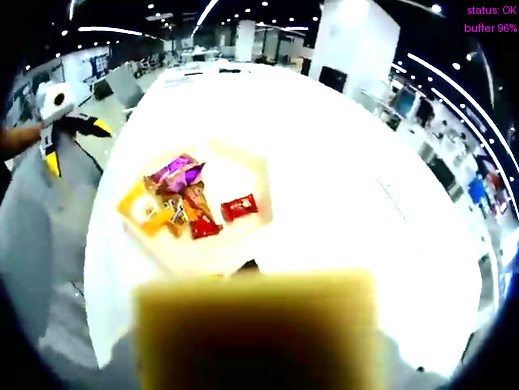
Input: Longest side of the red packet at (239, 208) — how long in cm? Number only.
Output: 4.3
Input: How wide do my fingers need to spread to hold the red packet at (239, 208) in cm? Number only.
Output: 2.4
